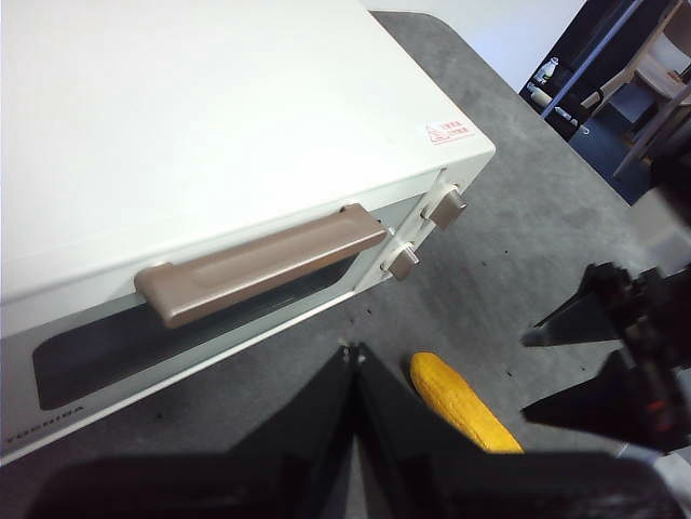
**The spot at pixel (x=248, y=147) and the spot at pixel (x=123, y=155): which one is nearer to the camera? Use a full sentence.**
Comparing the spot at pixel (x=248, y=147) and the spot at pixel (x=123, y=155), the smaller distance from the camera belongs to the spot at pixel (x=123, y=155).

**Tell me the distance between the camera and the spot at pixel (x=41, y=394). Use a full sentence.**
The estimated depth of the spot at pixel (x=41, y=394) from the camera is 25.2 cm.

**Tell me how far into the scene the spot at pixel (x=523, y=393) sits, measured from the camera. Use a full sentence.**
Seen from the camera, the spot at pixel (x=523, y=393) lies at a depth of 51.3 cm.

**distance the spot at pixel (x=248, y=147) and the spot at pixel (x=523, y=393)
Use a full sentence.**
The distance from the spot at pixel (x=248, y=147) to the spot at pixel (x=523, y=393) is 39.5 cm.

